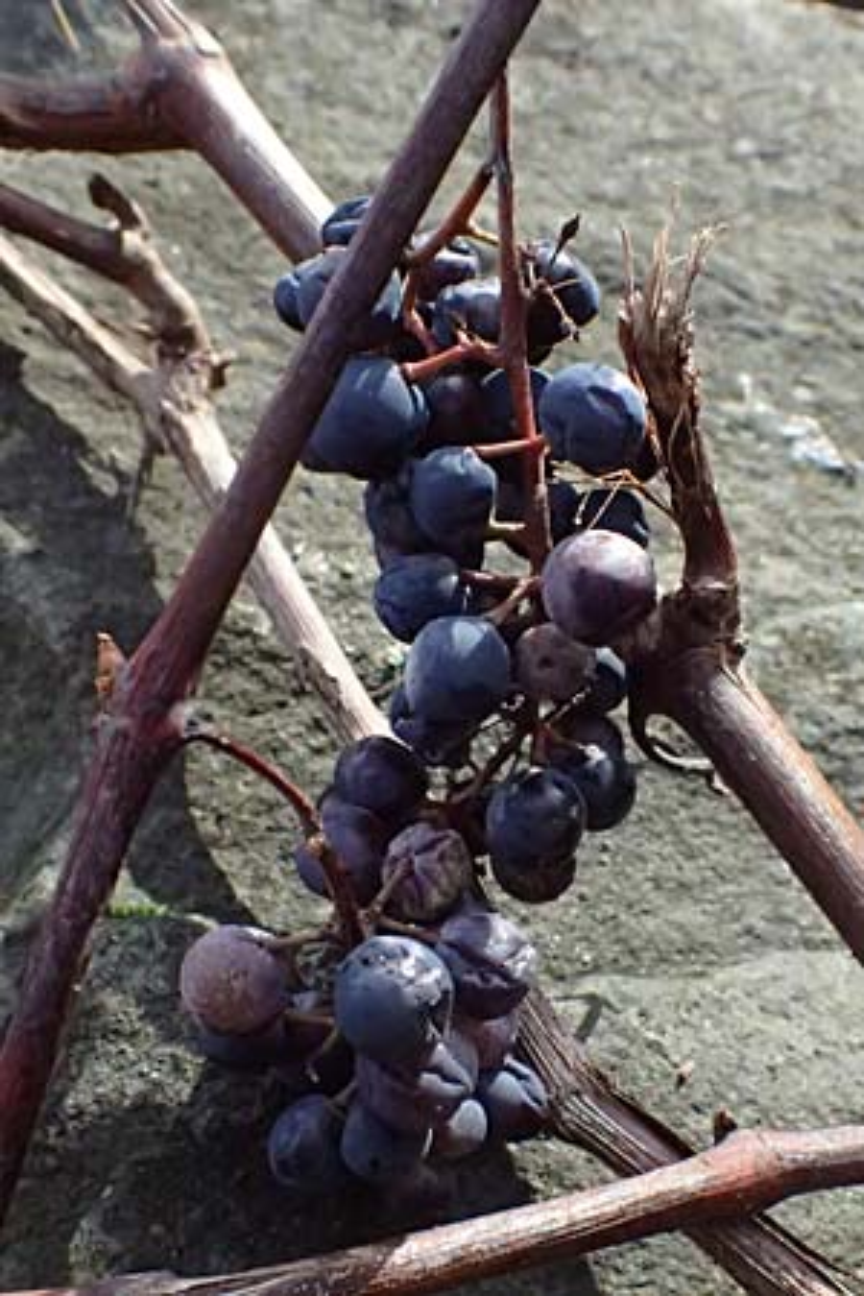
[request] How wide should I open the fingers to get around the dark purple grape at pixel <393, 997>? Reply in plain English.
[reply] Looks like 1.3 centimetres.
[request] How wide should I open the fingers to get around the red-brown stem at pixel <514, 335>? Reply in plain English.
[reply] Looks like 0.3 centimetres.
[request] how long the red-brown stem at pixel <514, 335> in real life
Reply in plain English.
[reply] Roughly 5.5 centimetres.
